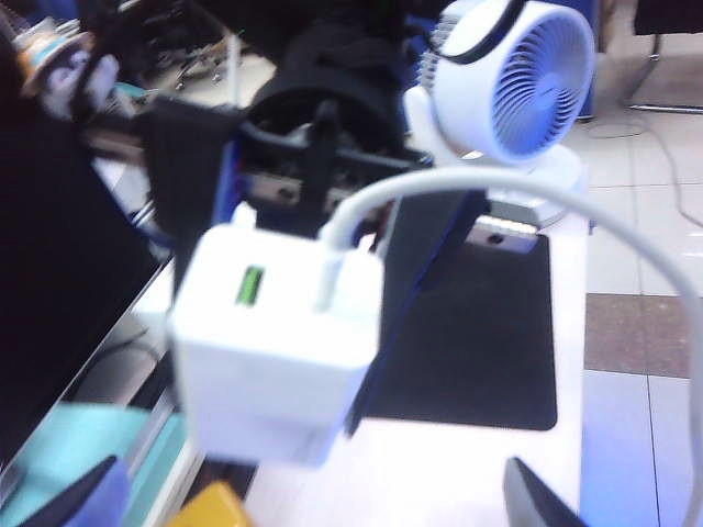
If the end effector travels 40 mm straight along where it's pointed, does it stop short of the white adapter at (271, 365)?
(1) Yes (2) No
(2)
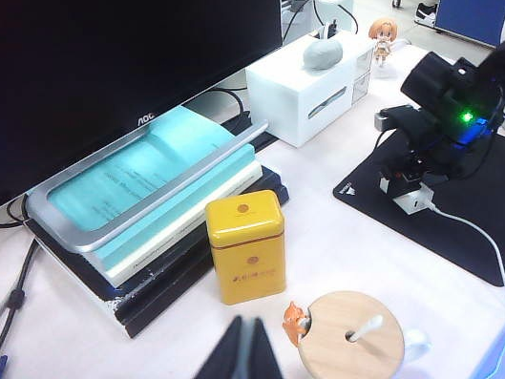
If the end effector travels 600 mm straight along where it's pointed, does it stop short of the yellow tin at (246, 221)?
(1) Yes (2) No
(2)
